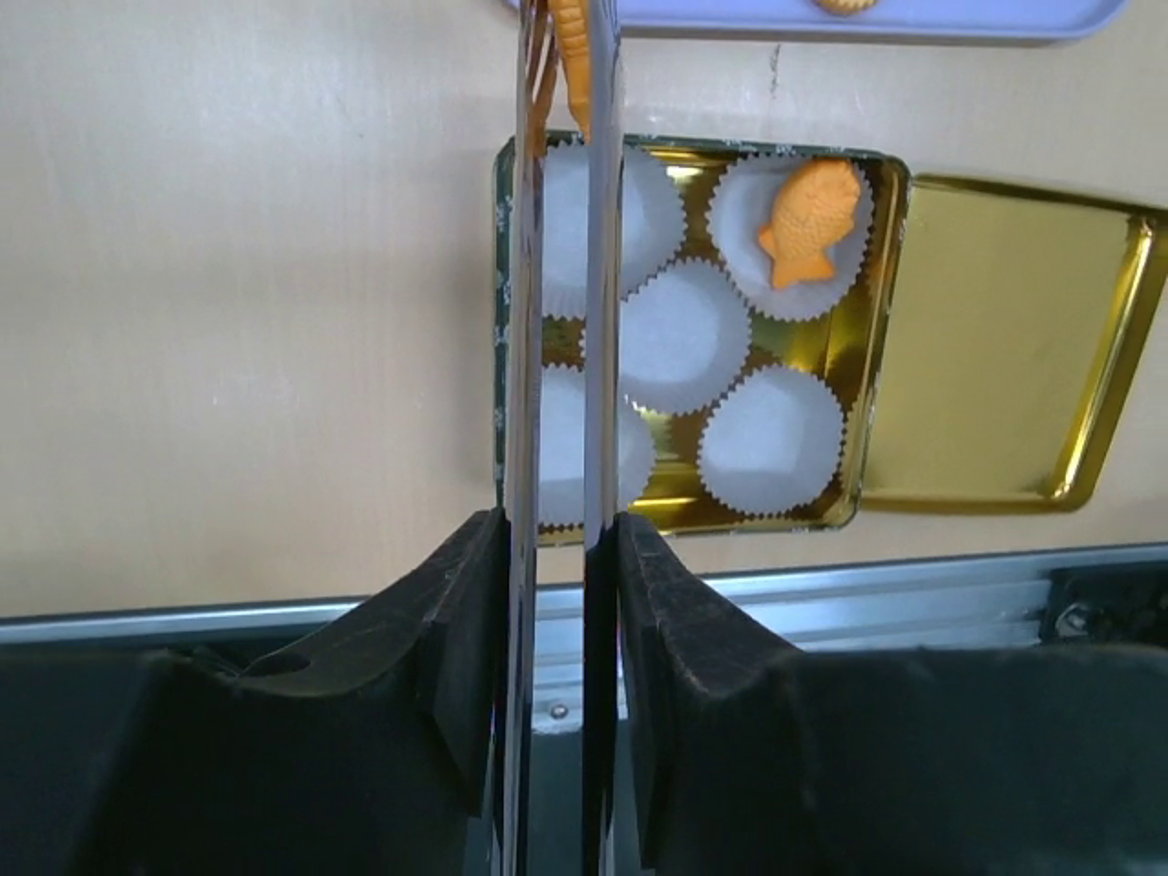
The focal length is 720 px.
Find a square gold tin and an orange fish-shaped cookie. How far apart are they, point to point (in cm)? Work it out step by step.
Square gold tin: pixel (1004, 356), depth ≈ 39.3 cm
Orange fish-shaped cookie: pixel (813, 214), depth ≈ 31.0 cm
Gap in the image plane ≈ 14.2 cm
Depth gap = 39.3 - 31.0 = 8.3 cm
Total distance = √(gap in the image plane² + depth gap²) = √(14.2² + 8.3²) = 16.4 cm
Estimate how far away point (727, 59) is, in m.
0.316
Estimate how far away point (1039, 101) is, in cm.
35.1
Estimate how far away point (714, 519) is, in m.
0.349
